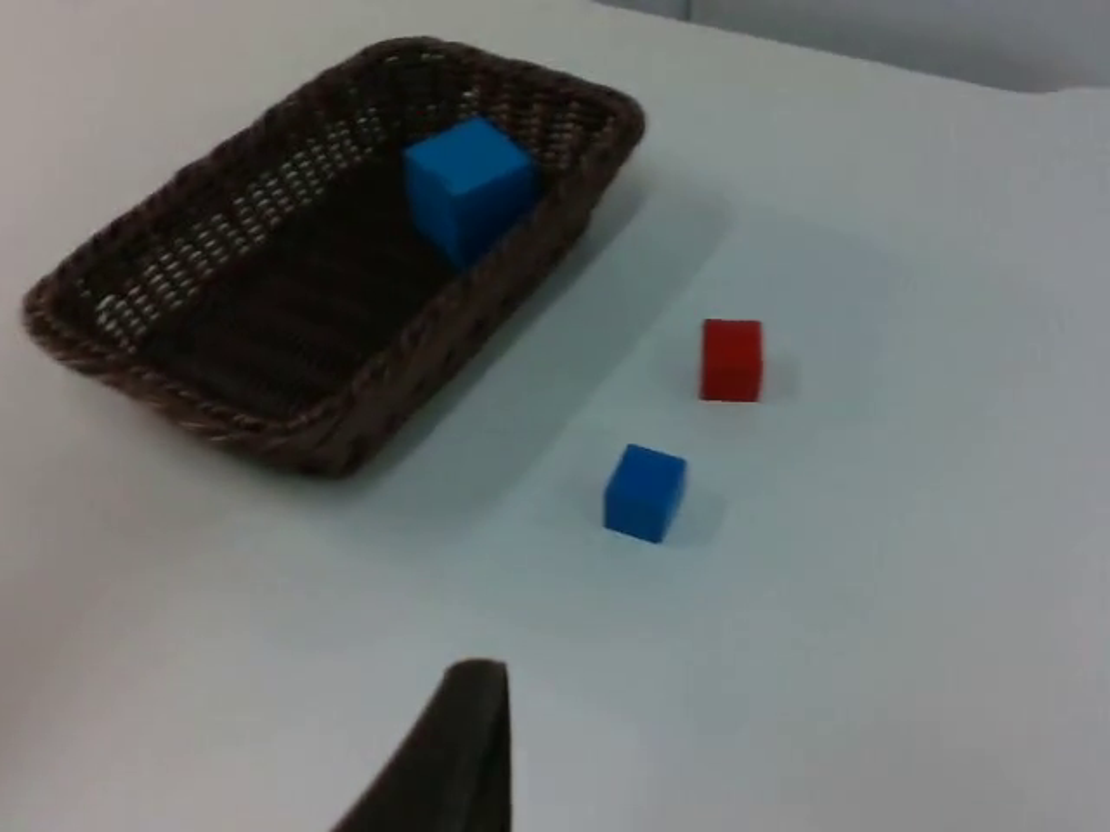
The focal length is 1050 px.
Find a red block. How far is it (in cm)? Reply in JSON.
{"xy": [729, 359], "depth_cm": 50.0}
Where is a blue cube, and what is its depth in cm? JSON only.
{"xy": [470, 184], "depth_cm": 53.5}
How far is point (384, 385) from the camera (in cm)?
45.5
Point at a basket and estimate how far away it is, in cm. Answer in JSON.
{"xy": [228, 425], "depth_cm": 43.8}
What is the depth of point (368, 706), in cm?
42.0
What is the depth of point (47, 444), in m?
0.523
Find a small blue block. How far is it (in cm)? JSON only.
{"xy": [646, 494], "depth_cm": 44.8}
